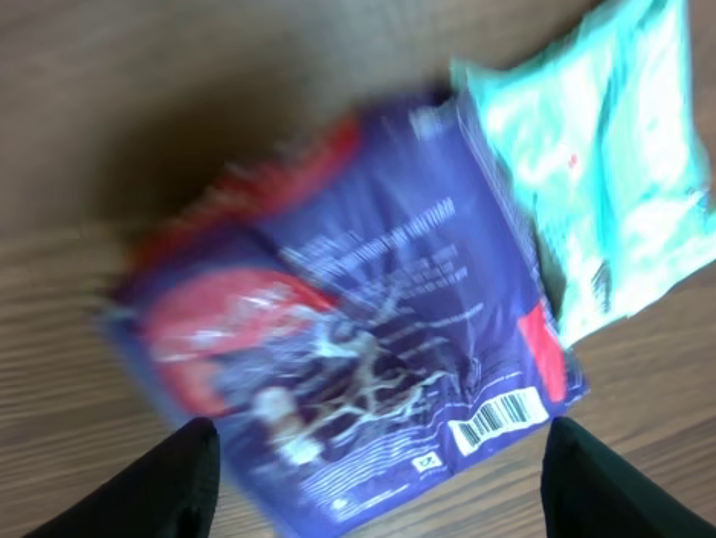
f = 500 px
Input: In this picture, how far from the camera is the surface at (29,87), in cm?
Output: 15.6 centimeters
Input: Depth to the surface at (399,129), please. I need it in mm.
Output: 117 millimeters
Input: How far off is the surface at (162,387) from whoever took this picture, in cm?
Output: 13.5 centimeters
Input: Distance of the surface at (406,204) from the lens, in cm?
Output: 12.4 centimeters
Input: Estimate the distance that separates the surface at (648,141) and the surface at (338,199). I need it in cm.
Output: 11.0 centimeters
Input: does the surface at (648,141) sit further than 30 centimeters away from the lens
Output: no
